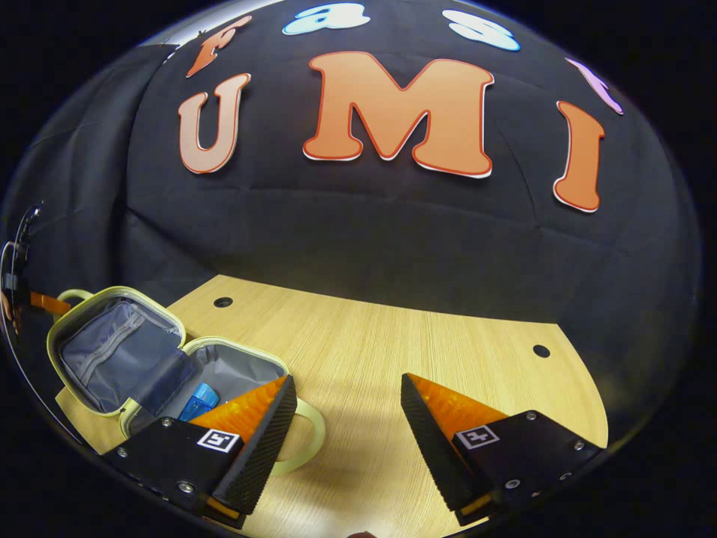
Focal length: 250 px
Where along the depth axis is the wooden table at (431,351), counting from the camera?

Around 44.9cm.

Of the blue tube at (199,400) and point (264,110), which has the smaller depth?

the blue tube at (199,400)

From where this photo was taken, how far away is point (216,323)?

That's 46.3cm.

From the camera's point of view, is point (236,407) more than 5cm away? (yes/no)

yes

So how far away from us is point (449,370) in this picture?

That's 40.0cm.

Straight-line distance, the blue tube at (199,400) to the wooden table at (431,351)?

About 43.2cm.

